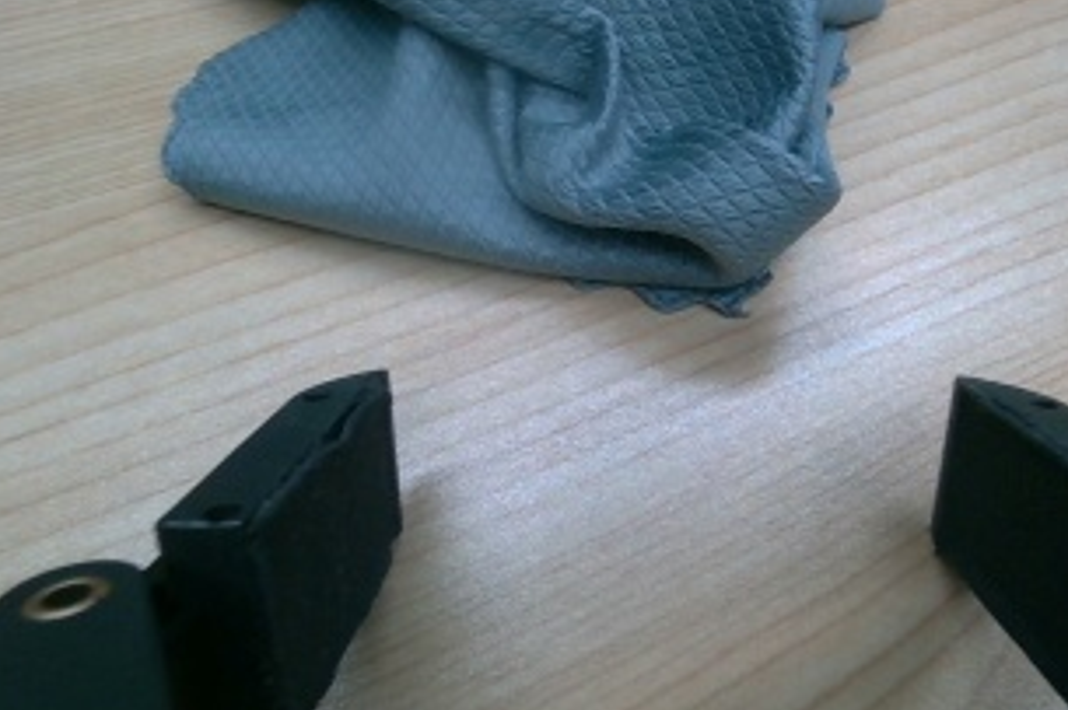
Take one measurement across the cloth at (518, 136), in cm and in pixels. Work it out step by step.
Physical size: about 10.5 cm
Opposite edges: (166, 136), (824, 136)
Size in pixels = 824 - 166 = 658 px
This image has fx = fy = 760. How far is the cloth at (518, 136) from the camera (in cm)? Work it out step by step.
Depth = focal length * physical size / size in pixels = 760 * 10.5 / 658 = 12.1 cm
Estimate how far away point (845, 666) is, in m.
0.095
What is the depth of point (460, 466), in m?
0.108
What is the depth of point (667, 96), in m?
0.124
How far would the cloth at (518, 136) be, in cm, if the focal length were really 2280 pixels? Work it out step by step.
Depth = focal length * physical size / size in pixels = 2280 * 10.5 / 658 = 36.4 cm
